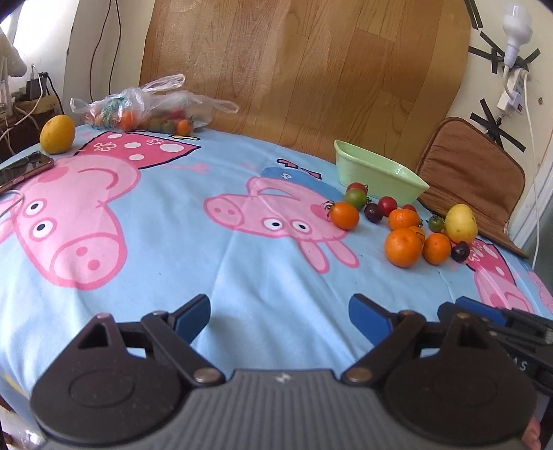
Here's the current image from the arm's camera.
Comparing how far the spot at pixel (x=78, y=271) and the spot at pixel (x=312, y=154) are from the camera, the nearer is the spot at pixel (x=78, y=271).
In this image, the depth of the spot at pixel (x=165, y=101) is roughly 400 millimeters.
In camera coordinates, the spot at pixel (x=385, y=261) has a depth of 254 millimeters.
The range from the camera to the spot at pixel (x=437, y=85) is 420 millimeters.
Seen from the camera, the spot at pixel (x=415, y=122) lies at a depth of 498 millimeters.
